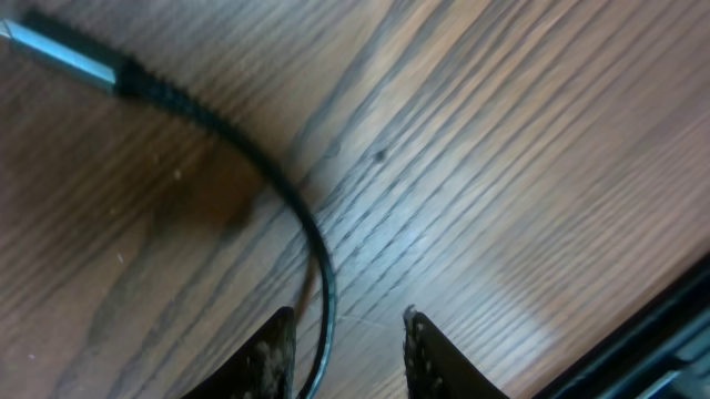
In image terms, is the grey connector located at column 38, row 34 left of the end effector? (yes/no)
yes
To center the gripper's aim on the grey connector located at column 38, row 34, which vertical direction in the camera picture?
up
